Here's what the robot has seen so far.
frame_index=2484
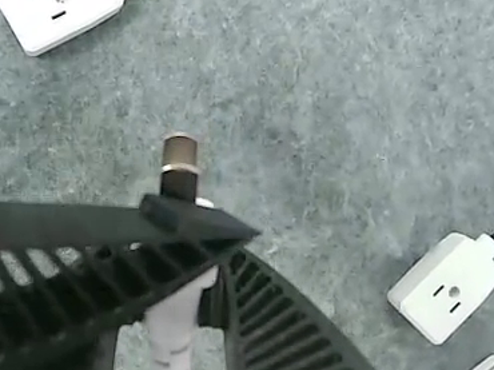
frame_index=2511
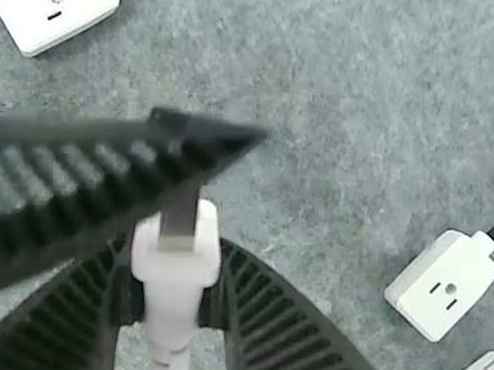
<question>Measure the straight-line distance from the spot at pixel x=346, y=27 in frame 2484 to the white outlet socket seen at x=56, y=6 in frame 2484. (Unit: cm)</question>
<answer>Around 13.7 cm</answer>
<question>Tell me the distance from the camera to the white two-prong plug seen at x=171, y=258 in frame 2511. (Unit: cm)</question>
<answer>Around 12.2 cm</answer>
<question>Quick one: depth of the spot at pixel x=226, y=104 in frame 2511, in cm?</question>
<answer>Around 28.7 cm</answer>
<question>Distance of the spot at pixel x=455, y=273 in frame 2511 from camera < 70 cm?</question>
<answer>Yes</answer>
